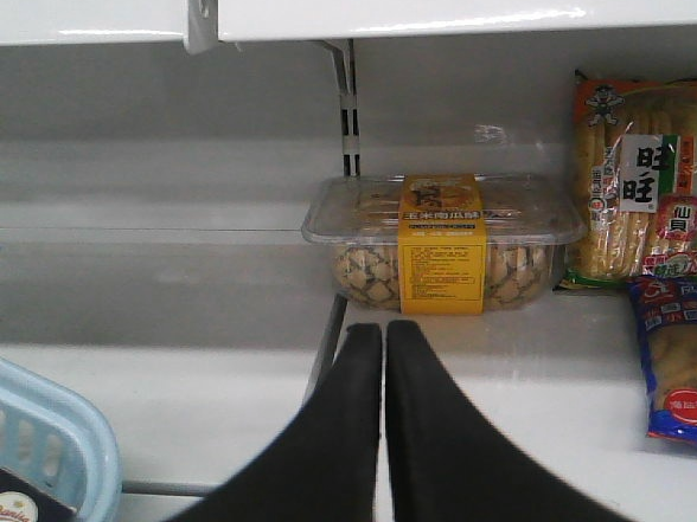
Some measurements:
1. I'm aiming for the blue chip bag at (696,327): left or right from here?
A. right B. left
A. right
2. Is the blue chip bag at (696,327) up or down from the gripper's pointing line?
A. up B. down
B. down
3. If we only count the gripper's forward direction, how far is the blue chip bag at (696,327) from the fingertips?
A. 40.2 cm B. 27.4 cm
B. 27.4 cm
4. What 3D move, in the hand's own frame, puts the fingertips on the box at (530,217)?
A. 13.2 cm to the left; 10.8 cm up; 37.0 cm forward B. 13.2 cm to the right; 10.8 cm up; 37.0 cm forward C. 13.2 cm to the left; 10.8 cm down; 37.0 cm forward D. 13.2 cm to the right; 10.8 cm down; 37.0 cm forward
D. 13.2 cm to the right; 10.8 cm down; 37.0 cm forward
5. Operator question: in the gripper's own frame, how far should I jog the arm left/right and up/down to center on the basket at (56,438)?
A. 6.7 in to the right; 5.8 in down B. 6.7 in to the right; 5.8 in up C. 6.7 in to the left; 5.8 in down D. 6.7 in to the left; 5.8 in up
C. 6.7 in to the left; 5.8 in down
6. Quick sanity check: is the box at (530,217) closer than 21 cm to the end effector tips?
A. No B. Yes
A. No
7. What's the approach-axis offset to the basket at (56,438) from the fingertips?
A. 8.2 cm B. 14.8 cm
B. 14.8 cm
